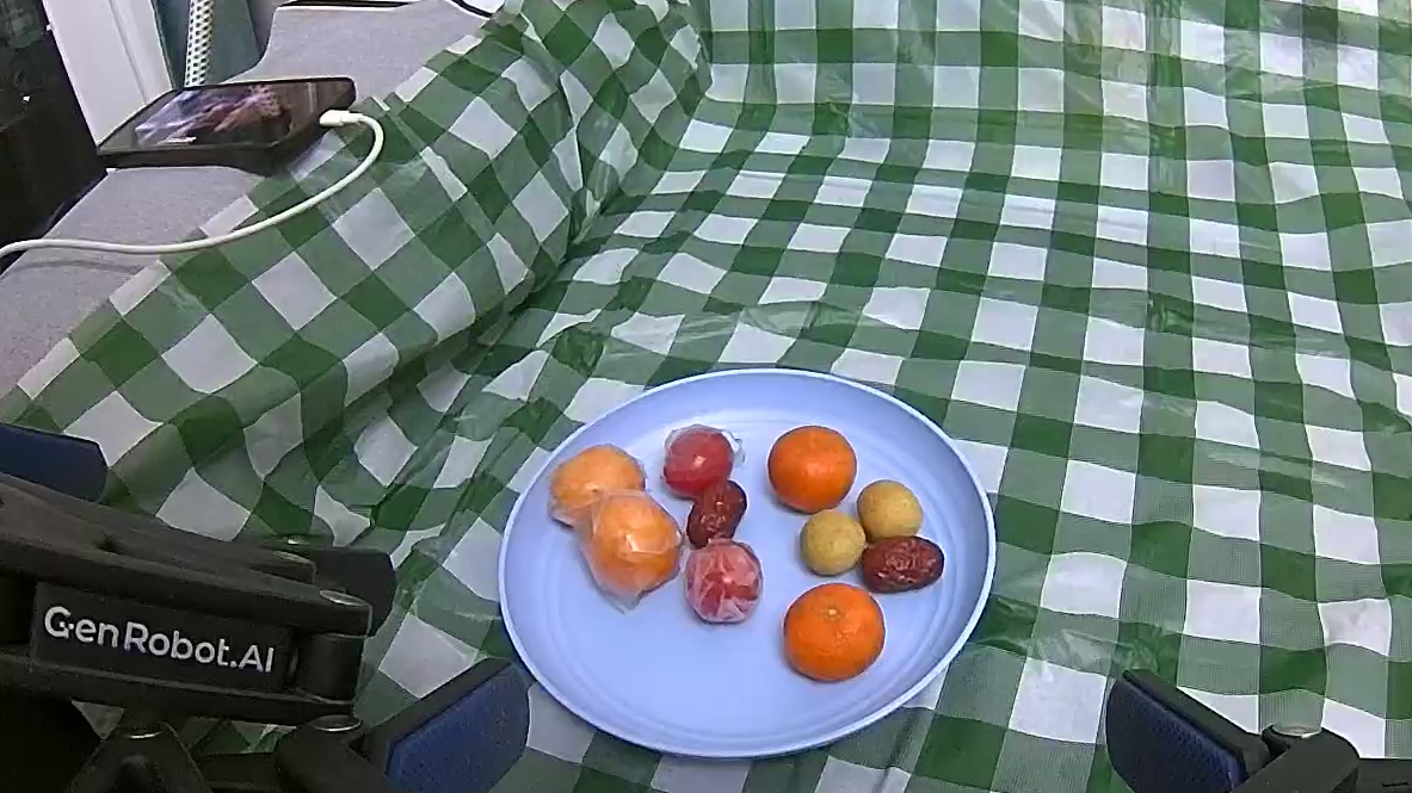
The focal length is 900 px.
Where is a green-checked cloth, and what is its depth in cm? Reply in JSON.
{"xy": [1253, 91], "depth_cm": 54.2}
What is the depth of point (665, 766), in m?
0.308
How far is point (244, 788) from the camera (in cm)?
7.5
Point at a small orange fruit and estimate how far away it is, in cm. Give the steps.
Location: (836, 624)
Edge pixels: (783, 632), (883, 632)
Apparent size = 883 - 783 = 100 px
True size ≈ 3.7 cm
Depth = focal length * true size / apparent size = 900 * 3.7 / 100 = 33.3 cm
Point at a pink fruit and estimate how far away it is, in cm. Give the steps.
Location: (722, 570)
Edge pixels: (723, 539), (723, 623)
Apparent size = 623 - 539 = 84 px
True size ≈ 3.2 cm
Depth = focal length * true size / apparent size = 900 * 3.2 / 84 = 34.3 cm
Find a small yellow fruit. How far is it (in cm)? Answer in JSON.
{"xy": [828, 538], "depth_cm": 35.3}
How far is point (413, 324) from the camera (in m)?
0.397
